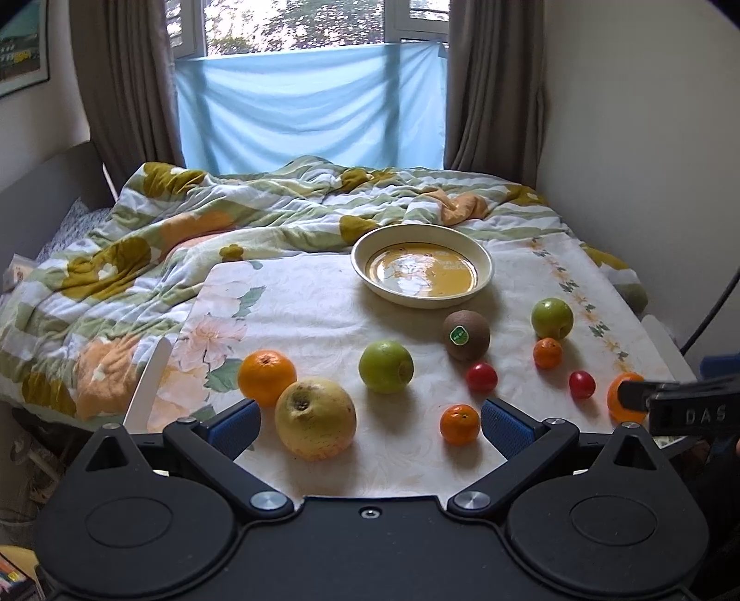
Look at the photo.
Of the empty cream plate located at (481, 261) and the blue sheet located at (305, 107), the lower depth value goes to the empty cream plate.
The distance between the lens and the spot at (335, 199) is one hundred fifteen centimetres.
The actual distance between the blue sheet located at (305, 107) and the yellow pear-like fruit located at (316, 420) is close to one hundred fifty-five centimetres.
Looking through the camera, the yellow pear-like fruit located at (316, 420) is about twenty-five centimetres away.
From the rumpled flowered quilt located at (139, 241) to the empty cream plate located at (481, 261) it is ninety-four centimetres.
